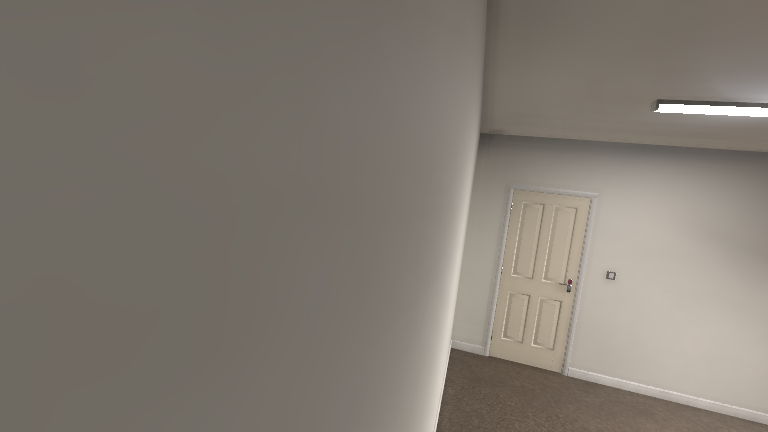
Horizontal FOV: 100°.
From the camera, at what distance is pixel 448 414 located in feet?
8.954

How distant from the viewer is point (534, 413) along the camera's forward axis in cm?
288.4

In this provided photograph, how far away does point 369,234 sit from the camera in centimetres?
23.8

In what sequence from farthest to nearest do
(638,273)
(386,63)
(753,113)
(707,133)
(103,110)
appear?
(638,273) → (707,133) → (753,113) → (386,63) → (103,110)

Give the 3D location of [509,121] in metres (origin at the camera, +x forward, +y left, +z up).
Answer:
(3.122, -1.206, 0.908)

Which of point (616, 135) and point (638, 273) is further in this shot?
point (638, 273)

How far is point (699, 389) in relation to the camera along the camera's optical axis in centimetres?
330.6

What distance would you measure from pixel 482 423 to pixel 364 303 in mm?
3035

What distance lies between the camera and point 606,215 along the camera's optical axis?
3.471 metres

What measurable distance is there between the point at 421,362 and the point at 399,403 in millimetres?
267

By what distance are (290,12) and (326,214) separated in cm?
8.7

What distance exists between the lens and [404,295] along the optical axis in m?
0.416

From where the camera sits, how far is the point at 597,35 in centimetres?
146.2

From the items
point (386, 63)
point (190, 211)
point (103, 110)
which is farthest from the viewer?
point (386, 63)

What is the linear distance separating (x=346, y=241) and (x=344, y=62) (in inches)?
3.86

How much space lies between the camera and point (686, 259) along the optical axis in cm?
329.3

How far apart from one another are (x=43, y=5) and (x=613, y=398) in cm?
442.7

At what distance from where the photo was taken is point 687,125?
8.465ft

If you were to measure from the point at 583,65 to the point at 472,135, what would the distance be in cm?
71.8

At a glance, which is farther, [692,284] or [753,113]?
[692,284]

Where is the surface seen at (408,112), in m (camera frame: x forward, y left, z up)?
(0.301, -0.023, 0.096)

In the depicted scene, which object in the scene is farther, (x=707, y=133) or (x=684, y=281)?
(x=684, y=281)

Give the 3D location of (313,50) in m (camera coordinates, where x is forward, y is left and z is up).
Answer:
(0.132, 0.029, 0.067)
